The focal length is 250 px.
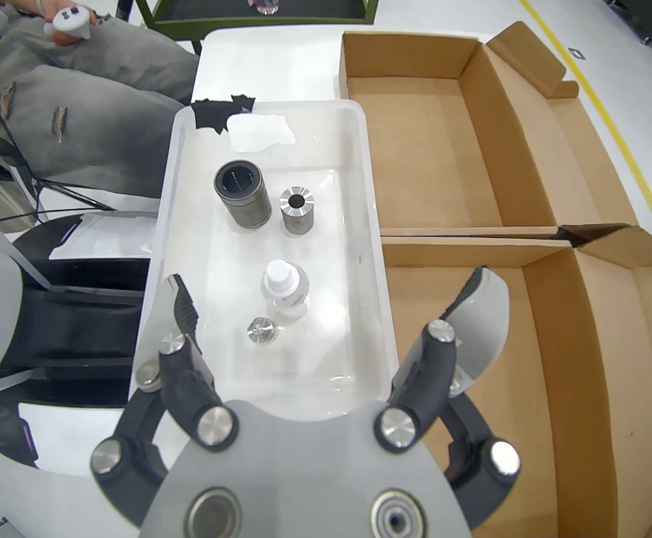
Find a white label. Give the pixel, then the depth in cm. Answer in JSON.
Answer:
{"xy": [260, 133], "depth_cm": 28.0}

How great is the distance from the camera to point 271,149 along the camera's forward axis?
304 millimetres

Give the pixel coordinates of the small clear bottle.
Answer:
(284,289)

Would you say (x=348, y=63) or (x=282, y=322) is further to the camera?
(x=348, y=63)

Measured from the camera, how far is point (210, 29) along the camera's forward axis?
0.655m

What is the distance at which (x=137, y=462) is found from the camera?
63 mm

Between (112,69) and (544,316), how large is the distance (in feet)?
2.747

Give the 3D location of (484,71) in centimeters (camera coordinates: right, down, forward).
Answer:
(24.9, -28.0, 33.3)

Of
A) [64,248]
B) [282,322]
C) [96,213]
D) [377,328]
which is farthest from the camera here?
[96,213]

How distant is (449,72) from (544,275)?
1.156ft

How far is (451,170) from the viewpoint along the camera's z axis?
1.109ft

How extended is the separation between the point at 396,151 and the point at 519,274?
23.2 cm

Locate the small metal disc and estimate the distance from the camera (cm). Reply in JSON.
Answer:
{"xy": [260, 329], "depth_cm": 23.0}

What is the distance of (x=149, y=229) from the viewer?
55.9 cm

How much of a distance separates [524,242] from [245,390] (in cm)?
32.9

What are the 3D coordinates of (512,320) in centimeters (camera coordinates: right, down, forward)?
(23.3, 7.2, 27.6)

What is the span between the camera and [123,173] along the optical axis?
0.478 metres

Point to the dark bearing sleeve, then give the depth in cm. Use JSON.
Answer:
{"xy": [241, 194], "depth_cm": 24.9}

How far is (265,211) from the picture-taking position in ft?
0.969

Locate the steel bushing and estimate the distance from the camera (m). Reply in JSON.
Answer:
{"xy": [297, 211], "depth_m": 0.265}

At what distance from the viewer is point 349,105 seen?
25.1 cm

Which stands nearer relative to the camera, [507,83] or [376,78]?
[507,83]
